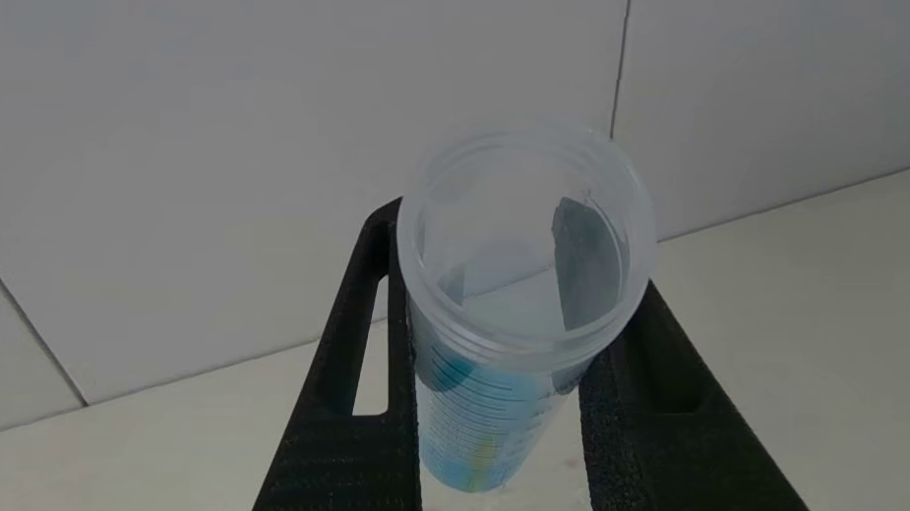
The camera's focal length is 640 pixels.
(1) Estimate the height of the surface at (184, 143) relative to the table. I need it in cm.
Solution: 18.7cm.
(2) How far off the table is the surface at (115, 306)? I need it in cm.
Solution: 8.5cm.
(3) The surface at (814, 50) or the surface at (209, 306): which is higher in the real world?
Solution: The surface at (814, 50).
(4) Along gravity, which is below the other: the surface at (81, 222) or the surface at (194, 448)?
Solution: The surface at (194, 448).
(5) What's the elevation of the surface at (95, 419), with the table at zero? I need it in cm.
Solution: 0.0cm.
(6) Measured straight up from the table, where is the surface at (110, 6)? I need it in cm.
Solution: 26.6cm.
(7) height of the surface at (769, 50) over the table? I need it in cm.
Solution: 16.4cm.
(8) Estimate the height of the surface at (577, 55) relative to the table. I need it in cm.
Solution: 19.0cm.
